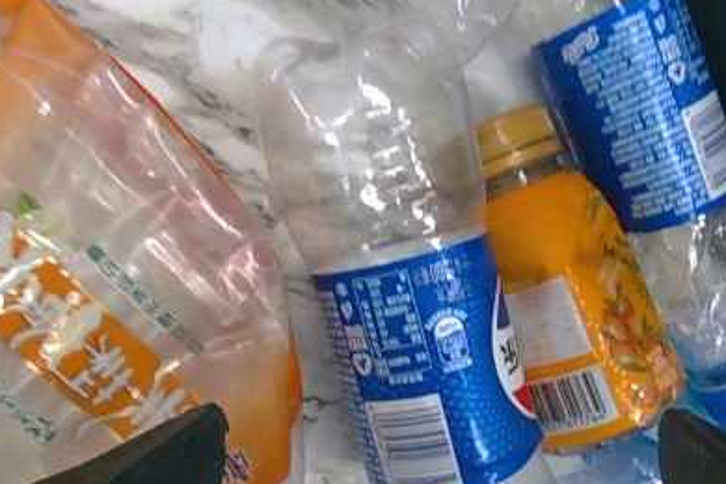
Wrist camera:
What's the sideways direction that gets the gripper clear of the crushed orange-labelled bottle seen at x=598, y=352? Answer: Left
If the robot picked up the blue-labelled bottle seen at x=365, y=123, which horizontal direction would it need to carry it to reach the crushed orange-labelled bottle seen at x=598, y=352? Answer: Right
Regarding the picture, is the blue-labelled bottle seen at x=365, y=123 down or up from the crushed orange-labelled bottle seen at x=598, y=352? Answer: Up
